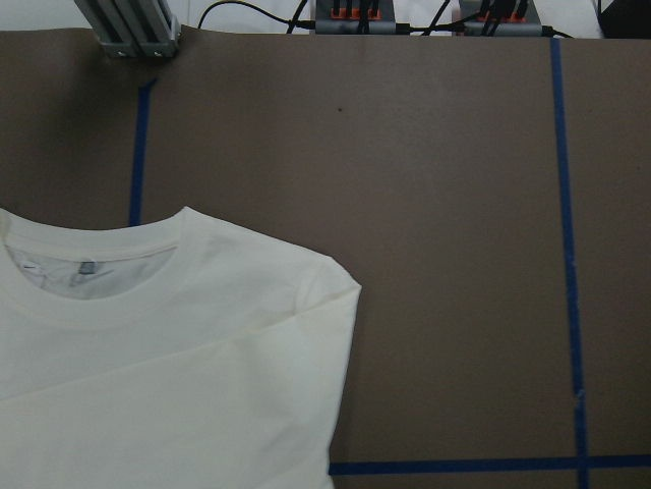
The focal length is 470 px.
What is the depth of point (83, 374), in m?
0.40
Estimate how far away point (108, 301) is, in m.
0.41
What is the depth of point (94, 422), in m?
0.39
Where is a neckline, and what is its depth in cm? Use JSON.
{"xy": [120, 243], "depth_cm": 41.8}
